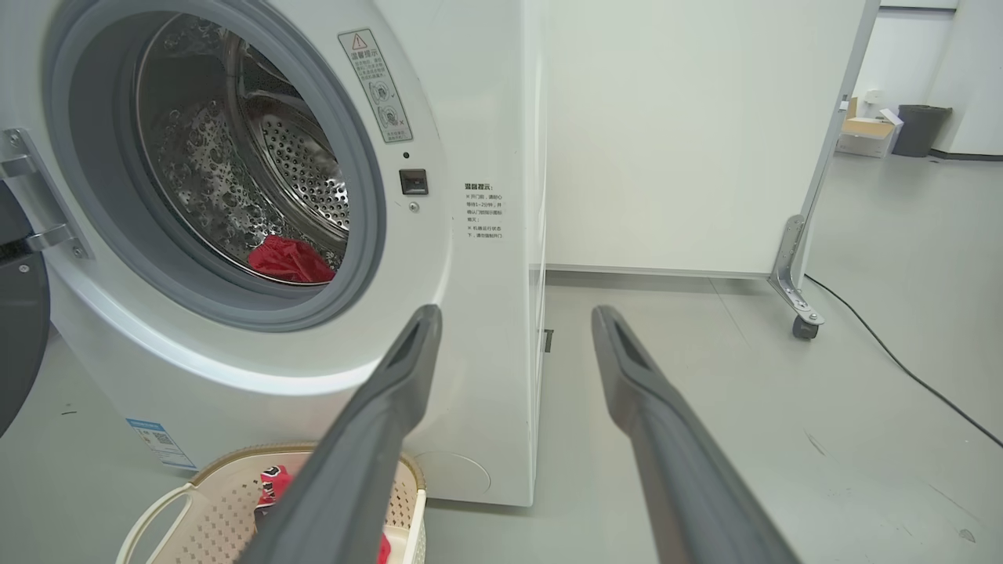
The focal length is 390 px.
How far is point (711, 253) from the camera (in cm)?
90.0
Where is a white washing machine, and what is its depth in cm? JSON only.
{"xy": [214, 120], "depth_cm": 56.5}
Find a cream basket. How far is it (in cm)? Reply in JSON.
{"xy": [210, 531], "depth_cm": 42.1}
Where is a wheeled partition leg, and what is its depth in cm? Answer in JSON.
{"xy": [809, 319], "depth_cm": 77.4}
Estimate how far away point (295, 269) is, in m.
0.475
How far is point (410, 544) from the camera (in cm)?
33.4
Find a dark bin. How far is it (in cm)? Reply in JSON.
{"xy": [925, 118], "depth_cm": 202.1}
